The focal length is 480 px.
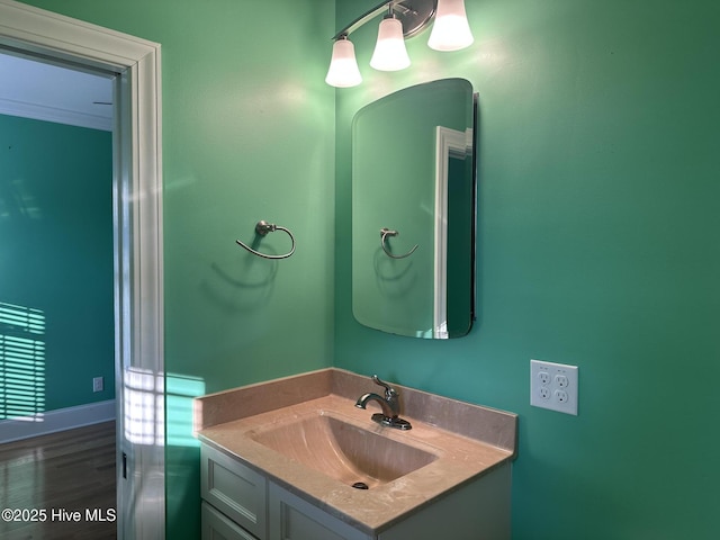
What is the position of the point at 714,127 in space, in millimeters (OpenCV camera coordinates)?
(705, -283, 953)

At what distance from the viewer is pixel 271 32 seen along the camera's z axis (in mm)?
1626

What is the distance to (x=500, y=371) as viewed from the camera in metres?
1.33

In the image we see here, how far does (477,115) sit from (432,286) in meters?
0.51

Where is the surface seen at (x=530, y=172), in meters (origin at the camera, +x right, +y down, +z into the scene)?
(0.44, -0.25, 1.25)

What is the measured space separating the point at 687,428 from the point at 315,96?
1.49m

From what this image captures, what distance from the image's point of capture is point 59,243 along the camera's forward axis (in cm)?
359

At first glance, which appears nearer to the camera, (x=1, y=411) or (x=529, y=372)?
(x=529, y=372)

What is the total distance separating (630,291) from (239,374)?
116 cm

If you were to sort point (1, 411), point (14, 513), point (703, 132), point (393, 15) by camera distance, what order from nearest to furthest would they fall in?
point (703, 132)
point (393, 15)
point (14, 513)
point (1, 411)

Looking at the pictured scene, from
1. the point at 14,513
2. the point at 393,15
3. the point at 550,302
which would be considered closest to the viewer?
the point at 550,302

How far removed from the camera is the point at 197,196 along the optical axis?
1.46m

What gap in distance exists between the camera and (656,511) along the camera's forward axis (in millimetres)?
1053

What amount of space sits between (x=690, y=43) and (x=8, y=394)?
412 cm

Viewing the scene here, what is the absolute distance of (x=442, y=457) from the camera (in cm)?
127

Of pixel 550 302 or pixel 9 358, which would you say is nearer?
pixel 550 302

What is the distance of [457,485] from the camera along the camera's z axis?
111 cm

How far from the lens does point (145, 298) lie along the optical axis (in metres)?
1.35

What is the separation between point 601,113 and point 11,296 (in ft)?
12.4

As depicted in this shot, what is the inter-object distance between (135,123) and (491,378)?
48.0 inches

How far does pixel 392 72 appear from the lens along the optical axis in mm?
1604

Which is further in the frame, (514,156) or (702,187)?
(514,156)

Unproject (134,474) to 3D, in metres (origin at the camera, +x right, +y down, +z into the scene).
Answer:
(-0.63, 0.57, 1.34)
